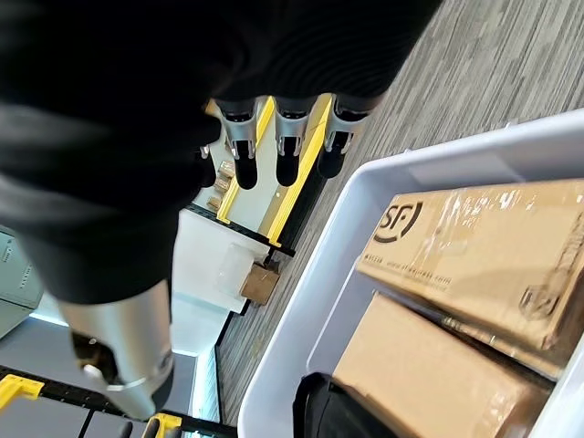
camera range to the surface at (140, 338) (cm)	6.9
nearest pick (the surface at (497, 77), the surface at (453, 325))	surface at (453, 325)
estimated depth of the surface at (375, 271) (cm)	32.8
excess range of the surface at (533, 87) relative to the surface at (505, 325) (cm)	51.5
